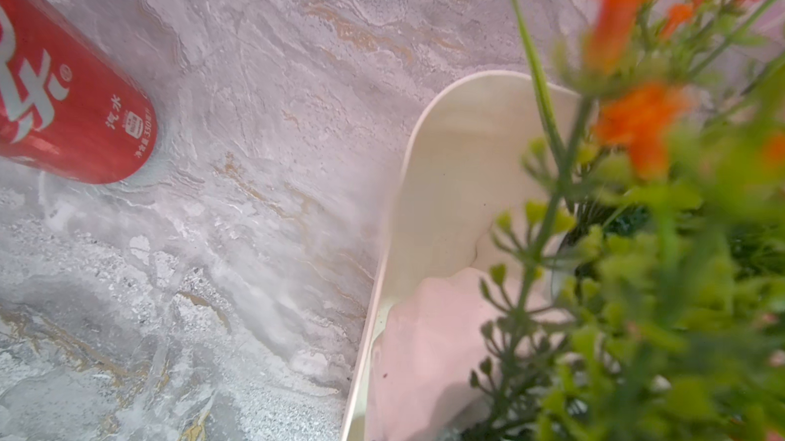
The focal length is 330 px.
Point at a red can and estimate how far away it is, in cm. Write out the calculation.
Pixel: (27, 97)
Opposite edges: (10, 158), (55, 10)
Size in the image = √((55 - 10)² + (158 - 10)²) = 155 px
Actual size ≈ 5.8 cm
Depth = focal length · actual size / size in the image = 330 · 5.8 / 155 = 12.3 cm
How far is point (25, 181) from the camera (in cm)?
19.3
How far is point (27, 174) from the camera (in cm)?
19.3
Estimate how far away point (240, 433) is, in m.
0.22
